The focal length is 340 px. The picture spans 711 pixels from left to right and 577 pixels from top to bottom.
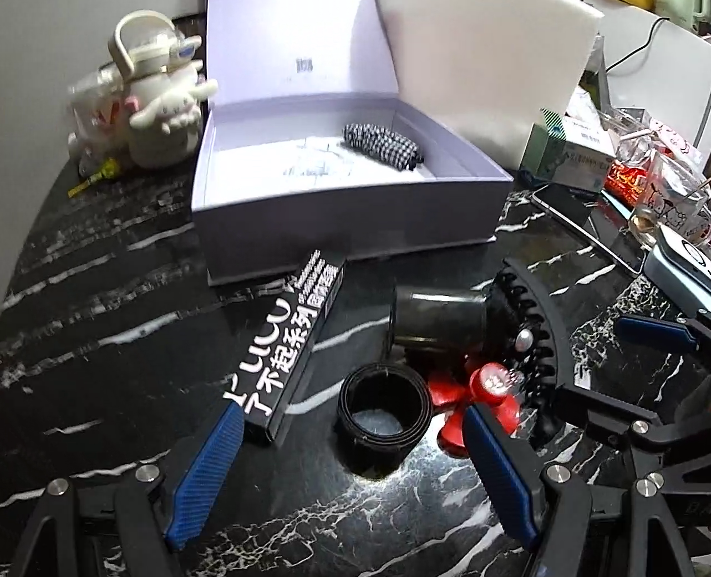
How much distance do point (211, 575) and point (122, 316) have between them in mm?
168

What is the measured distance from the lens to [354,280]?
22.3cm

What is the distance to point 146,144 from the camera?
0.29 metres

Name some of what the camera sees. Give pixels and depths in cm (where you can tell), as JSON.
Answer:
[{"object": "black ring", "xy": [384, 409]}, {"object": "open lavender box", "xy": [351, 235], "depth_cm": 22.1}]

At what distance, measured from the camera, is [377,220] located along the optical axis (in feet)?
0.71

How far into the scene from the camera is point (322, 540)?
114 mm

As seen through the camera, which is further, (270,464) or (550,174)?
(550,174)

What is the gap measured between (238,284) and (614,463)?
0.861 feet

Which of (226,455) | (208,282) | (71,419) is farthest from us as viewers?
(208,282)

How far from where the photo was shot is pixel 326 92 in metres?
0.34

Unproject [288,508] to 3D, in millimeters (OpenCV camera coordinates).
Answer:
(-29, 95, 123)

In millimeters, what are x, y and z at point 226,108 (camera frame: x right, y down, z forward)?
(-139, -200, 318)

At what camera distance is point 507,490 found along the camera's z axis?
70mm

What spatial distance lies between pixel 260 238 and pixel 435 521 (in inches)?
7.10

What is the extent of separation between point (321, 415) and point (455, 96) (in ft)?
1.20

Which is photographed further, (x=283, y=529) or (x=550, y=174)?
(x=550, y=174)

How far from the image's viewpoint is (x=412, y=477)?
0.14m

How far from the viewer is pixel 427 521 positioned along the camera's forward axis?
0.400 feet
